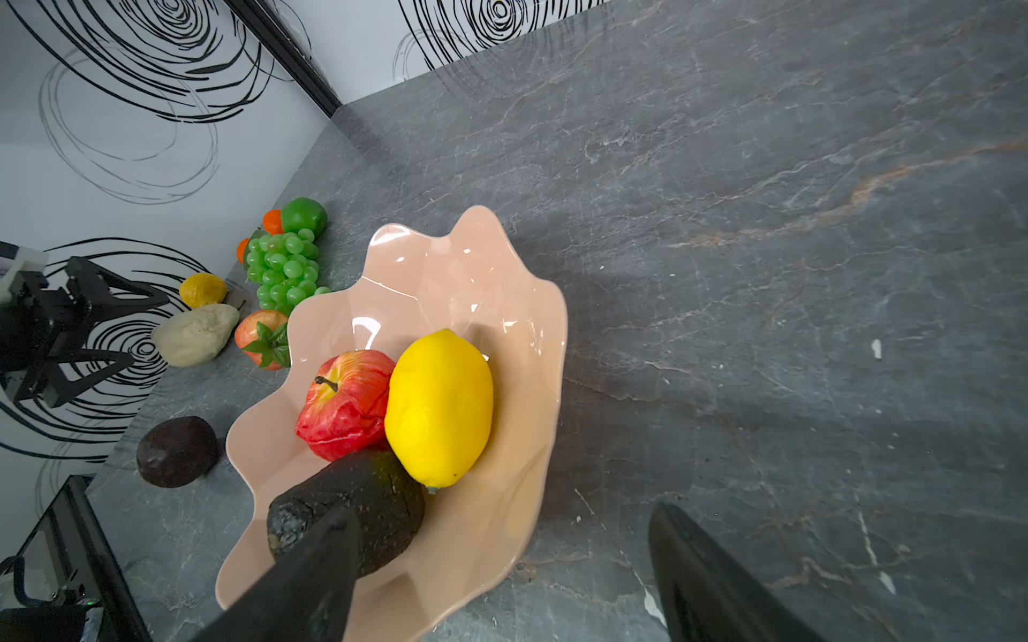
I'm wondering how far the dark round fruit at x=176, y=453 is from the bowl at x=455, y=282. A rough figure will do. 12 inches
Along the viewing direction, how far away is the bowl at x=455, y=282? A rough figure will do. 11 inches
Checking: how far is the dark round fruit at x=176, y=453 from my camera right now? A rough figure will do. 13 inches
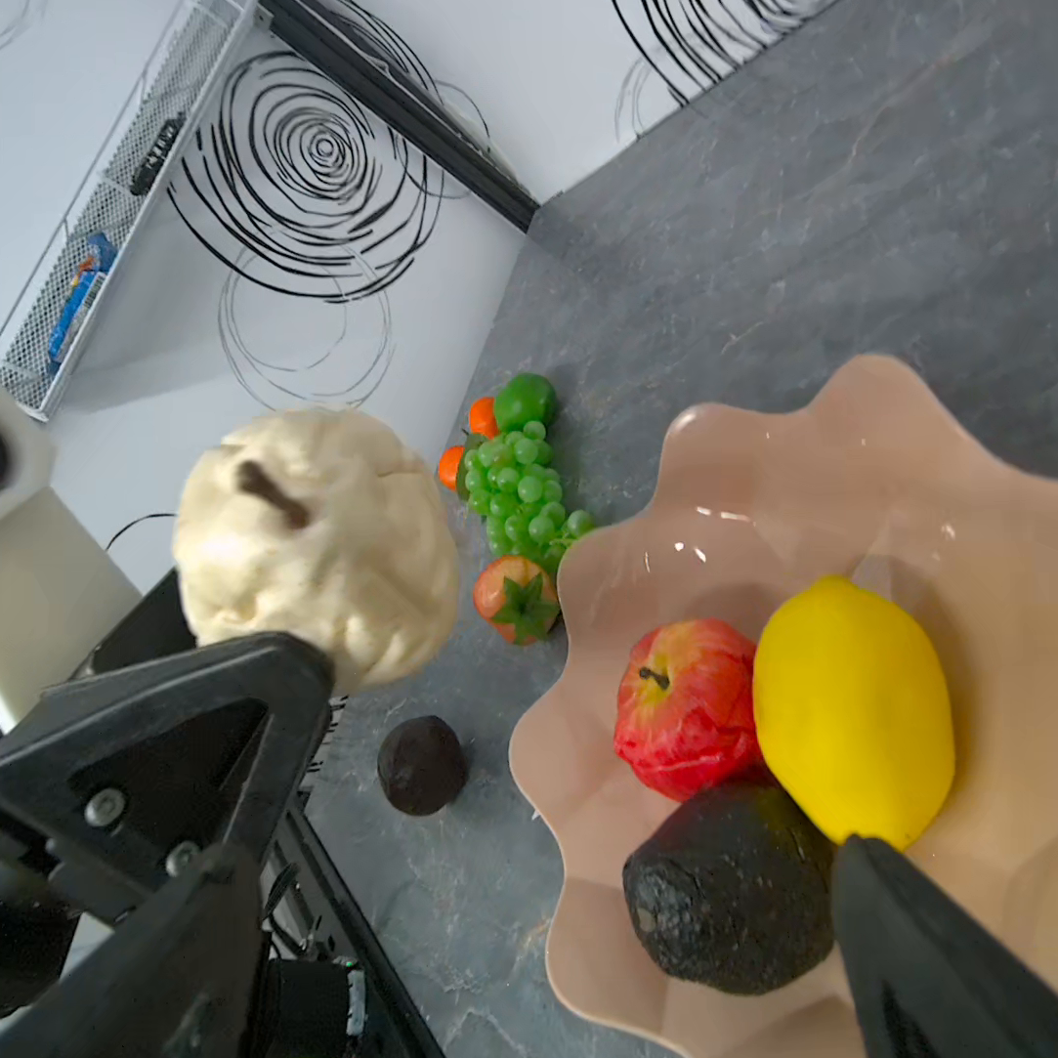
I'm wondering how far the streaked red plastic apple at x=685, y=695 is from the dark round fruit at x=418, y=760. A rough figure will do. 10 inches
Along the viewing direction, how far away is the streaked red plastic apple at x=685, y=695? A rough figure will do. 10 inches
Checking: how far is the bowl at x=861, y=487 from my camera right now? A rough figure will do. 11 inches
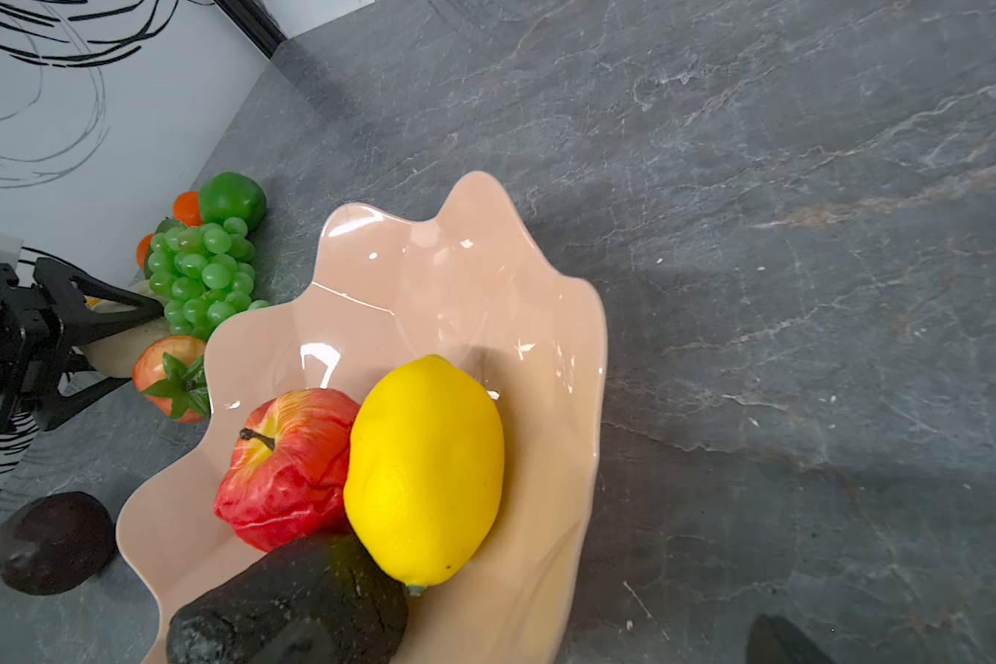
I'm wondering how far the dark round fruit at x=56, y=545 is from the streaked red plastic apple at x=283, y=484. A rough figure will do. 10 inches
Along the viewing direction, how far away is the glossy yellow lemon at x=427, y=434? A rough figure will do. 7 inches
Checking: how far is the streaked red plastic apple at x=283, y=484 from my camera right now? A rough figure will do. 8 inches
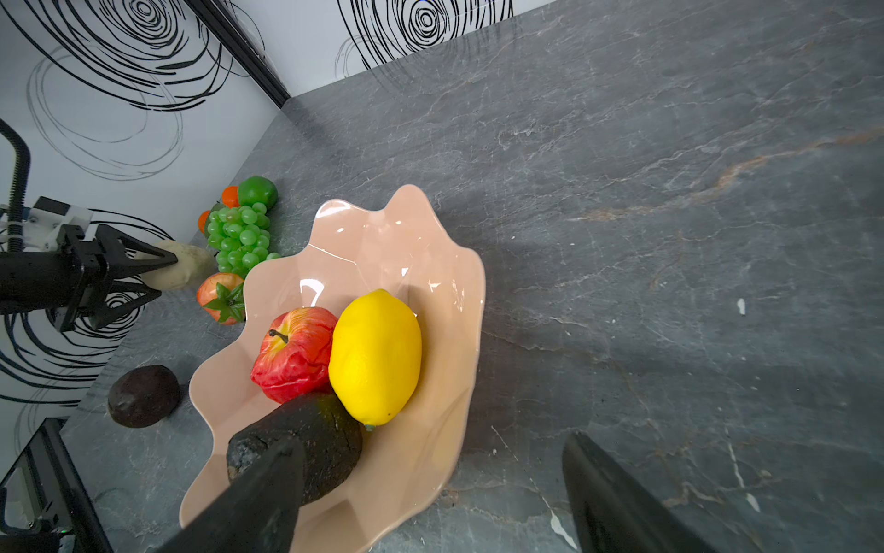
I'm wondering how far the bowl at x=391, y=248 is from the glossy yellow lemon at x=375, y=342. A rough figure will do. 4 inches
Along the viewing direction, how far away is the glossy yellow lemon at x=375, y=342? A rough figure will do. 8 inches
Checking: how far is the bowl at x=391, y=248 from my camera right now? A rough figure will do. 11 inches
